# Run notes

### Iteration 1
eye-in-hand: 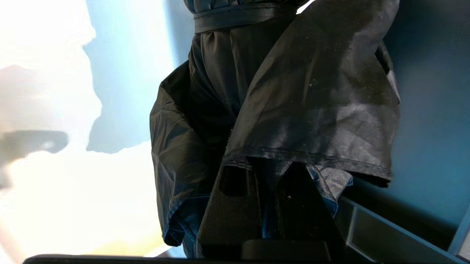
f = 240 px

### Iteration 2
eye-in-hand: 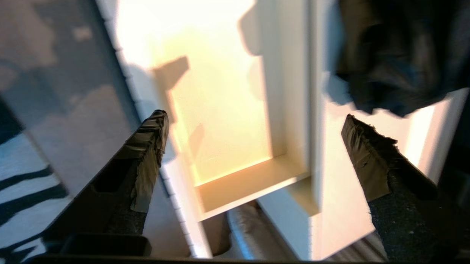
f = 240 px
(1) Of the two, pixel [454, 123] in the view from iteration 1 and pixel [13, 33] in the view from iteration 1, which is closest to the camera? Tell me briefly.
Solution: Looks like pixel [13, 33] in the view from iteration 1.
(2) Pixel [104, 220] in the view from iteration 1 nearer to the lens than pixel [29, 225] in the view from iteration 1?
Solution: no
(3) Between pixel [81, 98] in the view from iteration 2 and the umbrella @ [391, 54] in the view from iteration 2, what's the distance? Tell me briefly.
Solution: 0.600 meters or so.
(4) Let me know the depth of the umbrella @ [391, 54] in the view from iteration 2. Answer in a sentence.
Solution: It's 0.174 meters away.
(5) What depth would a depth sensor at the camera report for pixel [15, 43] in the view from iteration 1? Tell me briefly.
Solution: Roughly 0.245 meters from the viewpoint.
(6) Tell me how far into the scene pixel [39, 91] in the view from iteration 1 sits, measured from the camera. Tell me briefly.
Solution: Around 0.267 meters.
